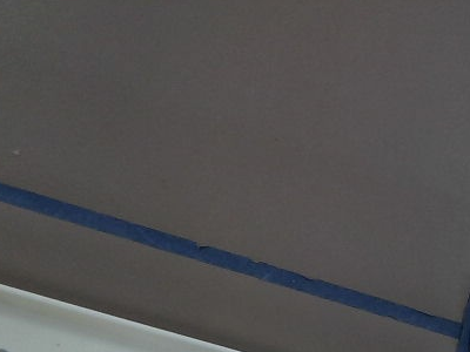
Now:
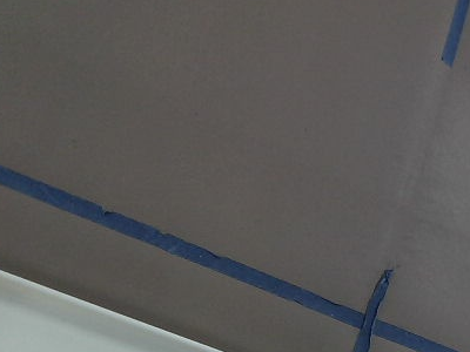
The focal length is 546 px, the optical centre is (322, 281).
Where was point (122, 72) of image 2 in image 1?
[200, 106]
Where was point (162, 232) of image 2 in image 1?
[255, 261]
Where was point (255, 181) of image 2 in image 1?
[338, 199]
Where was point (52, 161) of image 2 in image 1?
[144, 202]
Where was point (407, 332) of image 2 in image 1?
out of view
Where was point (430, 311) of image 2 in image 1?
out of view
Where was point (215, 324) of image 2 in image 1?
[315, 347]
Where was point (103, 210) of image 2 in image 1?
[197, 245]
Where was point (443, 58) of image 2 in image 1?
out of view
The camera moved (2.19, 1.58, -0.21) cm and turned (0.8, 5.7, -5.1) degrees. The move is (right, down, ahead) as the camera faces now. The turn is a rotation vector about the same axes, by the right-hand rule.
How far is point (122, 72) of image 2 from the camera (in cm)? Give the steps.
Same point in image 1: (200, 106)
Lens distortion: small
Corrected for the turn = (200, 106) rotated by (-0.8, -5.7, 5.1) degrees = (159, 97)
Shift in x = 159 - 122 = 37 px
Pixels from centre = 159 - 322 = -163 px
Depth = (focal length * move right - pixels from centre * move ahead) / shift = (546 * 2.19 - (-163) * (-0.21)) / 37 = (1195.74 - 34.23) / 37 = 1161.51 / 37 = 31.4 cm
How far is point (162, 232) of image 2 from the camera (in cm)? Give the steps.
Same point in image 1: (255, 261)
Lens distortion: small
Corrected for the turn = (255, 261) rotated by (-0.8, -5.7, 5.1) degrees = (201, 260)
Shift in x = 201 - 162 = 39 px
Pixels from centre = 201 - 322 = -121 px
Depth = (focal length * move right - pixels from centre * move ahead) / shift = (546 * 2.19 - (-121) * (-0.21)) / 39 = (1195.74 - 25.41) / 39 = 1170.33 / 39 = 30.0 cm
